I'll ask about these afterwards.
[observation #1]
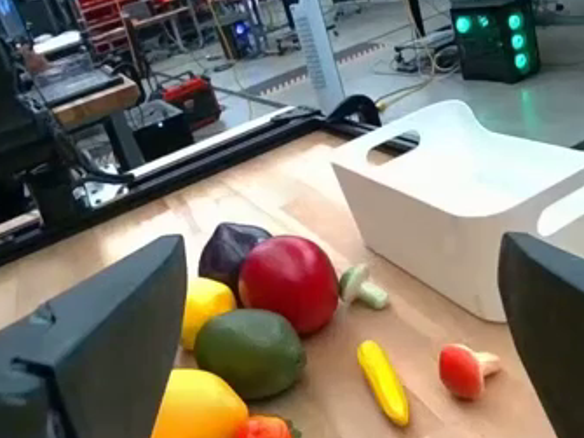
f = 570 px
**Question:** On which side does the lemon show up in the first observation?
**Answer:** left

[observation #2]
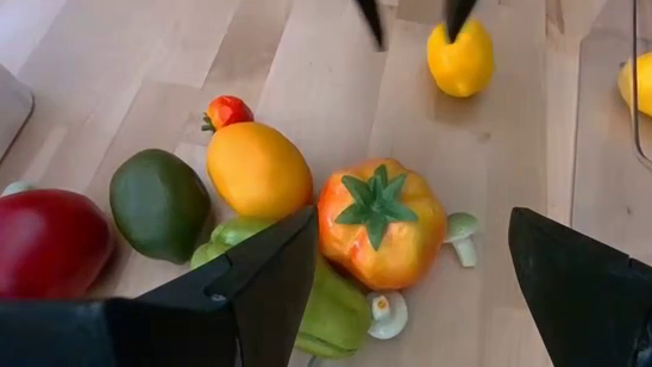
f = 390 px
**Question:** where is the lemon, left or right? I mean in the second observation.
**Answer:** right

